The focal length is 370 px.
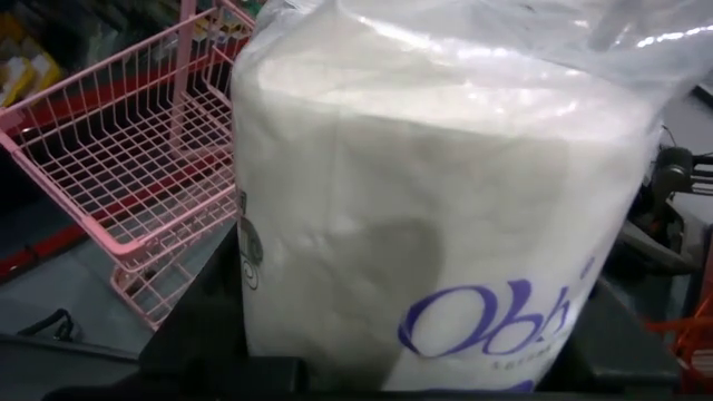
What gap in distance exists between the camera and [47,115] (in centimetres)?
81.6

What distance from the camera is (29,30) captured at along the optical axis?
0.837 m

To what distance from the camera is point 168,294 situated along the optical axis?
112.9cm

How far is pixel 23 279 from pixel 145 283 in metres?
0.317

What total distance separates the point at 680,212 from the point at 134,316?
6.765 feet

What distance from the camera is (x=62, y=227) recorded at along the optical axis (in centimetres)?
107.7

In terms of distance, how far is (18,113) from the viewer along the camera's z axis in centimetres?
54.8

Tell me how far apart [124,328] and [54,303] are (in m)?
0.199

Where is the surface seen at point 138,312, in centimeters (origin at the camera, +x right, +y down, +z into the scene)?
(-64.1, 32.3, 107.0)

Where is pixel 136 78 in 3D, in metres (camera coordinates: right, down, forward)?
(-0.555, -0.314, 0.914)

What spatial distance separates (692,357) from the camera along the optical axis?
960 mm

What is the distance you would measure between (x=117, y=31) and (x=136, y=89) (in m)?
0.149

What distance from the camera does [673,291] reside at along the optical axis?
153.3cm

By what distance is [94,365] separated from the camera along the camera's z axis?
0.892 metres

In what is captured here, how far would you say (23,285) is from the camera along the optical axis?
102.8 cm

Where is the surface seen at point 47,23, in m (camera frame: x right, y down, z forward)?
(-0.733, -0.425, 0.858)
